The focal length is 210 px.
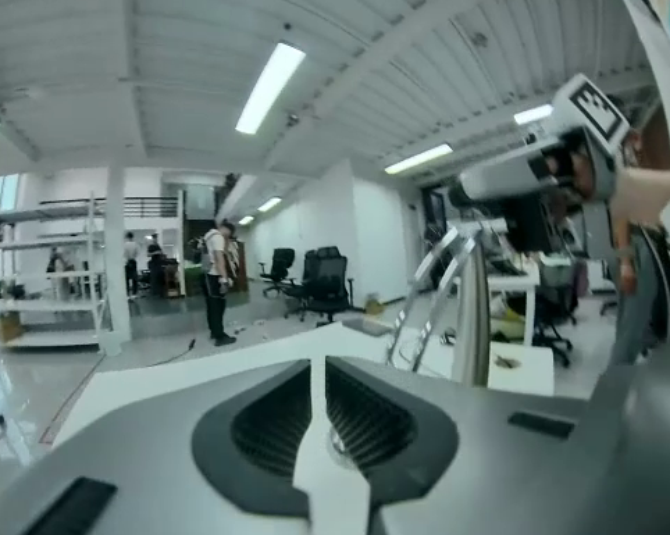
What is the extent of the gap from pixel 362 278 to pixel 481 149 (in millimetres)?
3359

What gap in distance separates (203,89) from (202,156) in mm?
1497

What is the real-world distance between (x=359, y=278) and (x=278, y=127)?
9.441 ft

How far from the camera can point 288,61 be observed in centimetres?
114.9

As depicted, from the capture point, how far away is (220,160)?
297.7 cm

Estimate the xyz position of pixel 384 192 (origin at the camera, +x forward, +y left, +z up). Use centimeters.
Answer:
(429.9, -107.5, 160.1)

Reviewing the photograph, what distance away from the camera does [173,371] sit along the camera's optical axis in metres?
0.41

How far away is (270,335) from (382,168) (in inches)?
155.18

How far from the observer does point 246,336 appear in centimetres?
281.8

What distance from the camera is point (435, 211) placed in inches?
207.38

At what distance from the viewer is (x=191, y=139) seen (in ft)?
7.79

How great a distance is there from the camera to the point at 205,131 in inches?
90.23

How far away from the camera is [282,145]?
2.88 m

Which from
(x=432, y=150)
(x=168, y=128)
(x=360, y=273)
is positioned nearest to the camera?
(x=168, y=128)

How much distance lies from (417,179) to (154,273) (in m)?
6.93

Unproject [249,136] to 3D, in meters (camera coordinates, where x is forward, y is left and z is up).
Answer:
(2.683, 1.277, 1.985)

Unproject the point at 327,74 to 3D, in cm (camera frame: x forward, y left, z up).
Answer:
(172.7, 4.5, 205.6)

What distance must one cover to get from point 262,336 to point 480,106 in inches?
182.54

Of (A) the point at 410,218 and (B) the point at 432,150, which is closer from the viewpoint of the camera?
(B) the point at 432,150

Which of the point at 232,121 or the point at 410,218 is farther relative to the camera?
the point at 410,218

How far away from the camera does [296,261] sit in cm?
524.1

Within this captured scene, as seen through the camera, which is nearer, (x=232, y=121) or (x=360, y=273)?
(x=232, y=121)

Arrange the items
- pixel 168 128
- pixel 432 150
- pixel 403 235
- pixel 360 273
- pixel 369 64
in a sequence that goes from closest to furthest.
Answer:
1. pixel 369 64
2. pixel 168 128
3. pixel 432 150
4. pixel 360 273
5. pixel 403 235
